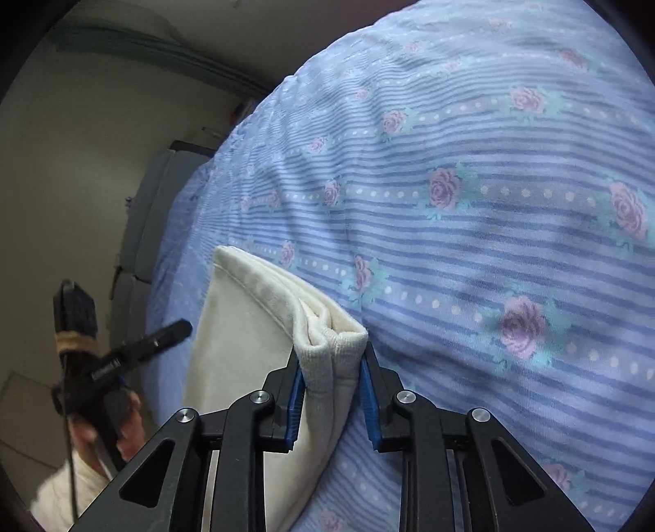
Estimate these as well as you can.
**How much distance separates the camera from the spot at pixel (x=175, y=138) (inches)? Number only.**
58.1

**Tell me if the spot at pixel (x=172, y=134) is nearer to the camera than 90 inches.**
yep

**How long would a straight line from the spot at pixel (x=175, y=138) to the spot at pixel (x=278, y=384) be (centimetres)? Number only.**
215.5

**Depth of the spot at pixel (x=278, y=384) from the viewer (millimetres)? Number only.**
86

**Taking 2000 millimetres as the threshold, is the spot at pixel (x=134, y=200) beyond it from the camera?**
nope

